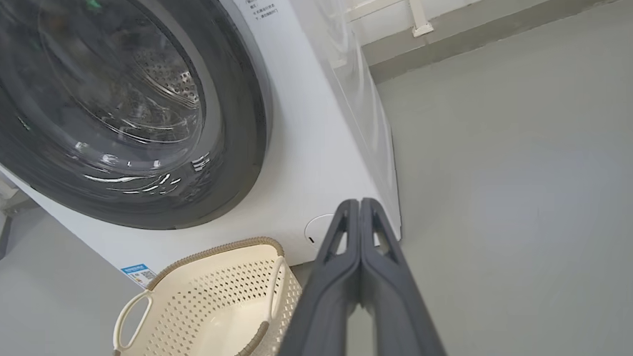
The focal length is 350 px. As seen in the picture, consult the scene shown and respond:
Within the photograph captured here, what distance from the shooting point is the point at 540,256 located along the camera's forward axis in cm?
49.5

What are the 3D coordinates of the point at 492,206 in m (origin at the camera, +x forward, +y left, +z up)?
(0.604, -0.313, -0.051)

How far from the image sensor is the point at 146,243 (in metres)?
0.688

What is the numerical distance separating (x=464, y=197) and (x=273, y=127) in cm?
39.0

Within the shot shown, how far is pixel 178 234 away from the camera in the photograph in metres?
0.662

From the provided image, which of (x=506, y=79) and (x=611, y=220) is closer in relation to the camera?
(x=611, y=220)

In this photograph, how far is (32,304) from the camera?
1.071 meters

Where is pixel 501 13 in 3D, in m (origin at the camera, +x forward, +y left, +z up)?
(1.068, -0.610, 0.541)

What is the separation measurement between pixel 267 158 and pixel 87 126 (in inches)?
11.76

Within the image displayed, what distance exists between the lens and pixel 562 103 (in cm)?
72.1

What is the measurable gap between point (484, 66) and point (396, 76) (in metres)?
0.306

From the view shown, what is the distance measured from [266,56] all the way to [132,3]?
153mm

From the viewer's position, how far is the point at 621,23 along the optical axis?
2.796 feet

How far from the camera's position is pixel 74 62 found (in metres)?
0.498

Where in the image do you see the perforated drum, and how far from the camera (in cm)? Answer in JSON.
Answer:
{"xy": [166, 83], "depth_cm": 49.0}

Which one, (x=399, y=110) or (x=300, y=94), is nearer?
(x=300, y=94)

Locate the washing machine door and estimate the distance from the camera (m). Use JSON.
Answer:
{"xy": [234, 81], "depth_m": 0.409}

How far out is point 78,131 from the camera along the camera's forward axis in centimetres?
57.5

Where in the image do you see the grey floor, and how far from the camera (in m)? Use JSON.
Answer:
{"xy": [605, 181], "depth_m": 0.531}

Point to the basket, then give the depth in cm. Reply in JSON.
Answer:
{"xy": [217, 295], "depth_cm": 70.1}
